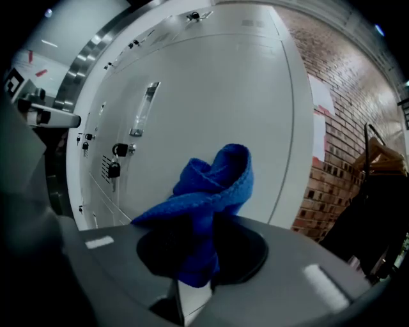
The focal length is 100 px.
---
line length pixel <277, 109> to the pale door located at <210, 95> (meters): 0.08
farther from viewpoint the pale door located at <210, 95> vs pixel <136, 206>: pixel <136, 206>
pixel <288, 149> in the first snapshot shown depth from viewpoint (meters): 0.08
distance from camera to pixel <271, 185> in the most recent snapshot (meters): 0.08
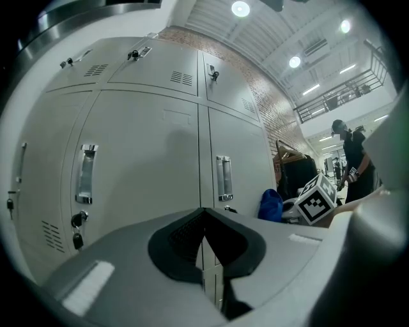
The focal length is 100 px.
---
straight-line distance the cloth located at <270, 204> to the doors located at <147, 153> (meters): 0.33
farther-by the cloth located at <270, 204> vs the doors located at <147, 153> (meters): 0.07
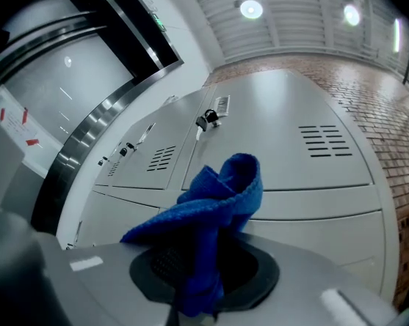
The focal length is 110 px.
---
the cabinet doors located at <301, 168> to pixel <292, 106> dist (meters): 0.14
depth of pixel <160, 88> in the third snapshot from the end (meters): 0.13
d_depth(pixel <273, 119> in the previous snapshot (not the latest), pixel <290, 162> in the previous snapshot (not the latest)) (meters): 1.16
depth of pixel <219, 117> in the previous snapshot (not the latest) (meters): 0.27
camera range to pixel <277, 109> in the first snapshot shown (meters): 0.08
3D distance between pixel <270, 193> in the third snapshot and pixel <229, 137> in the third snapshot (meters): 0.11
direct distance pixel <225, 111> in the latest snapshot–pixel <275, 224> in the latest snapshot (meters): 0.23
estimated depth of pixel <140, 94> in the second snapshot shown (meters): 0.18
